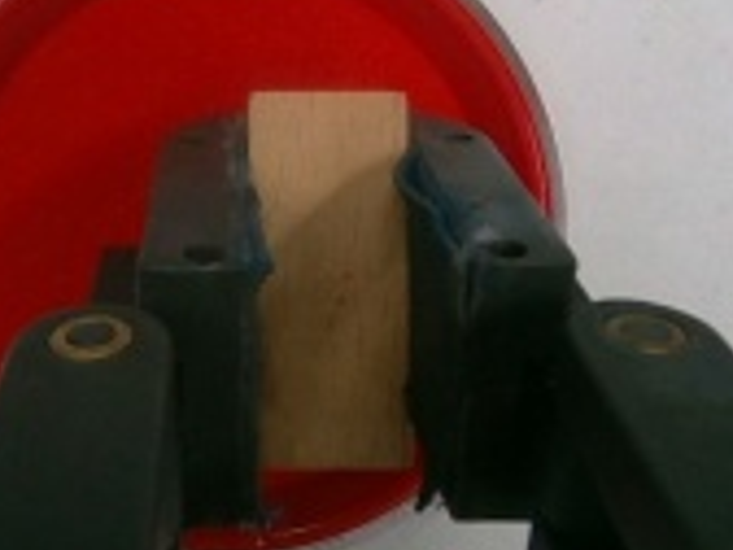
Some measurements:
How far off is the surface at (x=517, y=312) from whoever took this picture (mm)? Close to 81 mm.
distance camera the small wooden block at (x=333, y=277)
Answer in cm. It's 9.6 cm away.
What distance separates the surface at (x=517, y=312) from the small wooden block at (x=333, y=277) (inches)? roughly 0.9 in
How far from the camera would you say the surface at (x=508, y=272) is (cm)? Roughly 8.0 cm.
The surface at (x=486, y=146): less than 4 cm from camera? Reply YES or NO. NO
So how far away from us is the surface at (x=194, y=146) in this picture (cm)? I'd estimate 9.9 cm.
